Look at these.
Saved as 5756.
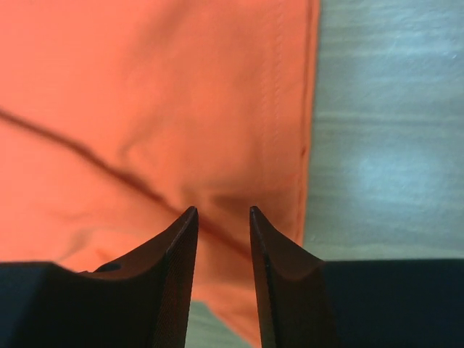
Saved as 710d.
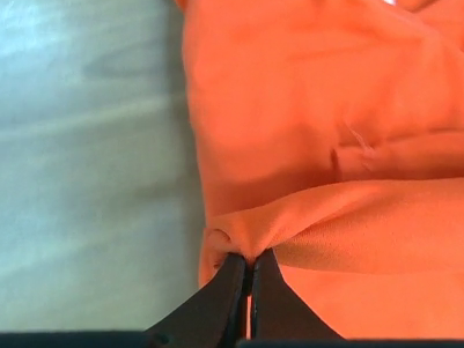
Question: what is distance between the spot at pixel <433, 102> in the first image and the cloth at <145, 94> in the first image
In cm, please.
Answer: 13.6 centimeters

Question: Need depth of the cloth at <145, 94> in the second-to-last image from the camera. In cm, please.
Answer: 15.1 centimeters

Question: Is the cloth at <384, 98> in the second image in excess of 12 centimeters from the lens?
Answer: yes

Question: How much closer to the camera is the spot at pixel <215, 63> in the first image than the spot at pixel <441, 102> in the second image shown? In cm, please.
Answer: 6.1 centimeters

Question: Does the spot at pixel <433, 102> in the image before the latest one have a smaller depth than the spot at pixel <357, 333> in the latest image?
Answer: yes

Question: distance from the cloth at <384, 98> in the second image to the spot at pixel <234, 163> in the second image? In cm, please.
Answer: 7.1 centimeters

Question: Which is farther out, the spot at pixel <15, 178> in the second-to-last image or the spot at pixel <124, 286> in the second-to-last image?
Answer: the spot at pixel <15, 178> in the second-to-last image

